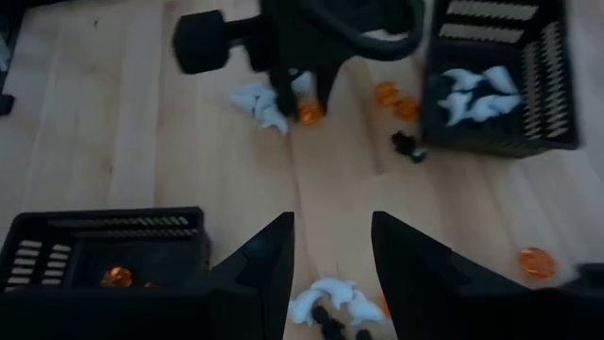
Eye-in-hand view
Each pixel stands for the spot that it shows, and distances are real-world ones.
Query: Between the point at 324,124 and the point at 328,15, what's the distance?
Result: ~14.8 centimetres
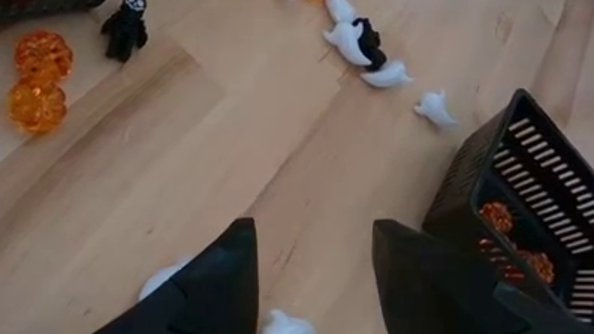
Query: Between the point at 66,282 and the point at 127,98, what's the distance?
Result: ~8.7 centimetres
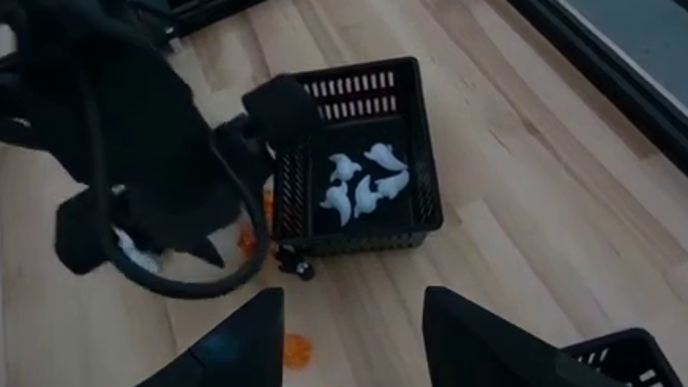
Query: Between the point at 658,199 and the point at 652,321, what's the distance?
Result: ~9.2 centimetres
